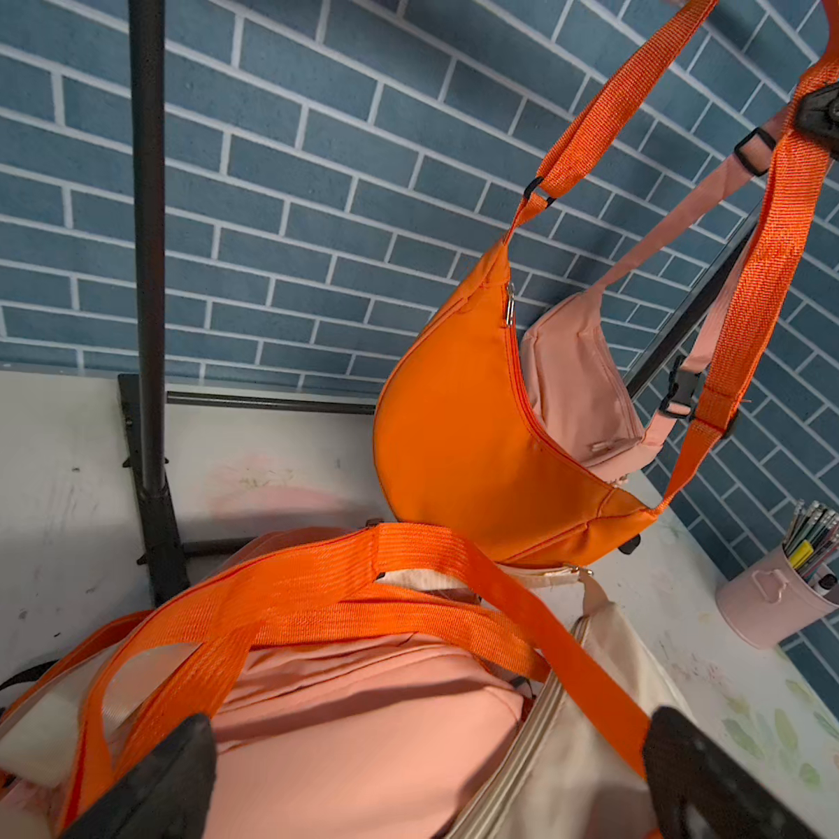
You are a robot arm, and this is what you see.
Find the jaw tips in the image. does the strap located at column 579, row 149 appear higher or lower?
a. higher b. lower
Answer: a
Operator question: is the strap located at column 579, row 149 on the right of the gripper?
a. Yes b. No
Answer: a
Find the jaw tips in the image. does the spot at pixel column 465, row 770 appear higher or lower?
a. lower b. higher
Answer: a
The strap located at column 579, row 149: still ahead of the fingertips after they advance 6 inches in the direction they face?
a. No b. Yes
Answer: b
